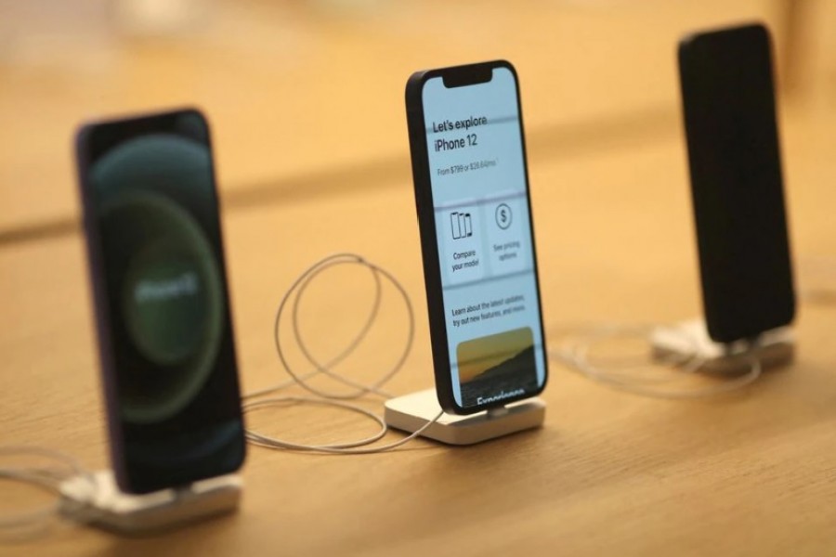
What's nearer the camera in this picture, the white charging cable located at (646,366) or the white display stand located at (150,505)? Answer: the white display stand
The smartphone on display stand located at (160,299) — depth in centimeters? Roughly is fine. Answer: 80 centimetres
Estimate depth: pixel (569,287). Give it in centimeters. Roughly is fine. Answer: 117 centimetres
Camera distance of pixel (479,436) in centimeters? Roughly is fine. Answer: 91 centimetres
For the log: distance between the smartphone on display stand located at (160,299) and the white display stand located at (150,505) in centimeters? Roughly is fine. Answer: 8 centimetres
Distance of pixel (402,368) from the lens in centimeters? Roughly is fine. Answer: 101 centimetres
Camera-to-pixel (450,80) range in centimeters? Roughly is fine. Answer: 88 centimetres
